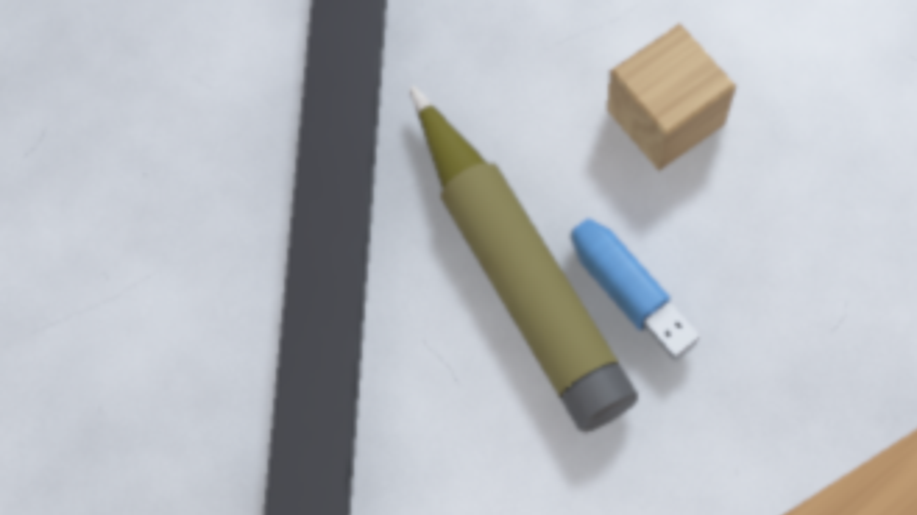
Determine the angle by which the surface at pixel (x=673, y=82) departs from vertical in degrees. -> 90
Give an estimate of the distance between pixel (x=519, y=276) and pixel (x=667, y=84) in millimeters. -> 62
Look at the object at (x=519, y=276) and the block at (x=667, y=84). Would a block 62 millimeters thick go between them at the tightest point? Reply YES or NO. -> NO
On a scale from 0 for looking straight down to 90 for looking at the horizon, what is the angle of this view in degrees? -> 21
